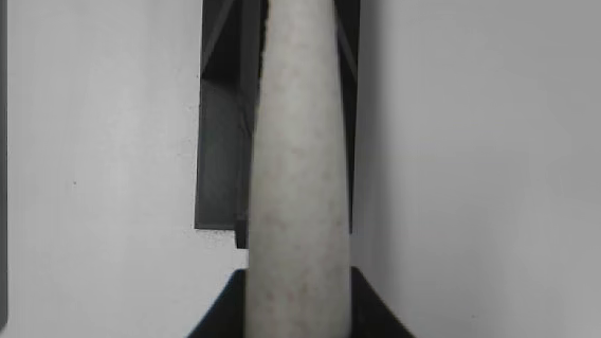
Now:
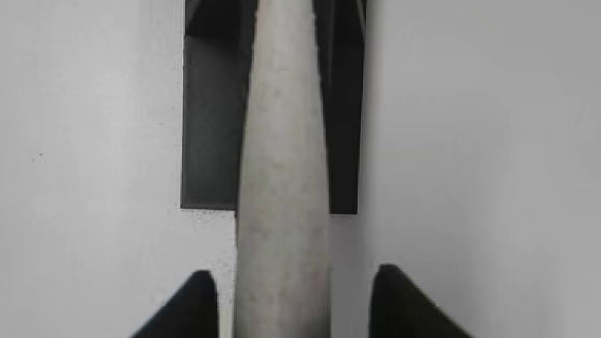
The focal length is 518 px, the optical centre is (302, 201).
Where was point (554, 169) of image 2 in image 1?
[532, 193]
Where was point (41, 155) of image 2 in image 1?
[75, 182]
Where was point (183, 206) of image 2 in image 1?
[197, 226]
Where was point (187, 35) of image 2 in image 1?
[203, 78]
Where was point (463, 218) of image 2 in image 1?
[450, 238]
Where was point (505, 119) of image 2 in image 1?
[485, 149]
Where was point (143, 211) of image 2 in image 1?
[161, 231]
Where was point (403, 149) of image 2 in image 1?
[393, 176]
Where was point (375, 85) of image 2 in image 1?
[366, 120]
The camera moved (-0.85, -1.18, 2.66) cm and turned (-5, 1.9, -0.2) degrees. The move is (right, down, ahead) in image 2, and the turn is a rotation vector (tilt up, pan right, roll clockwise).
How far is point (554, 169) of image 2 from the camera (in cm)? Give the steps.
In image 1: (532, 193)
Lens distortion: small
Without the rotation = (532, 193) rotated by (5, -1.9, 0.2) degrees = (513, 149)
Disparity in x = 513 - 554 = -41 px
Pixels from centre = 513 - 302 = 211 px
Depth = (focal length × move right - pixels from centre × move ahead) / disparity = (518 × (-0.85) - 211 × 2.66) / (-41) = (-440.3 - 561.26) / (-41) = -1001.56 / (-41) = 24.4 cm
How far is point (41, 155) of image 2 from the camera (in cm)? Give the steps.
In image 1: (75, 182)
Lens distortion: small
Without the rotation = (75, 182) rotated by (5, -1.9, 0.2) degrees = (53, 135)
Disparity in y = 135 - 155 = -20 px
Pixels from centre = 135 - 201 = -66 px
Depth = (focal length × move down - pixels from centre × move ahead) / disparity = (518 × (-1.18) - (-66) × 2.66) / (-20) = (-611.24 - (-175.56)) / (-20) = -435.68 / (-20) = 21.8 cm
